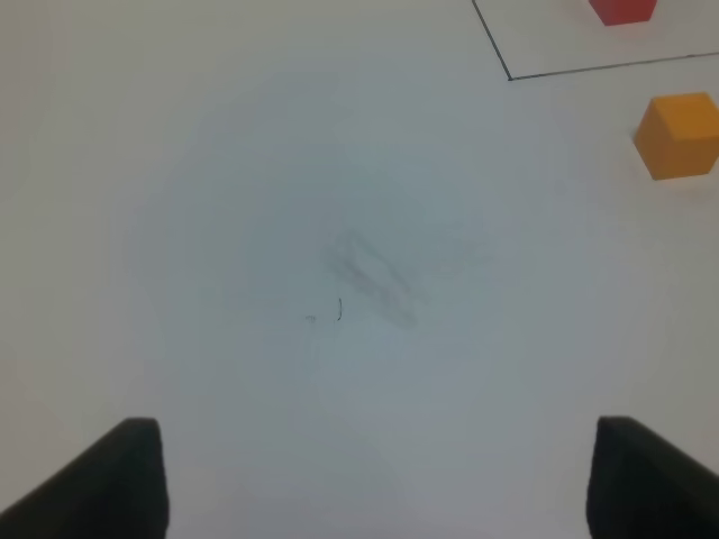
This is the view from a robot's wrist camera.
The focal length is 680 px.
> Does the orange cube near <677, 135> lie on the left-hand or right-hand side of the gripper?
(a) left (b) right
b
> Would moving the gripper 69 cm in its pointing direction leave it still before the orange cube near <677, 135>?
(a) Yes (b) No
b
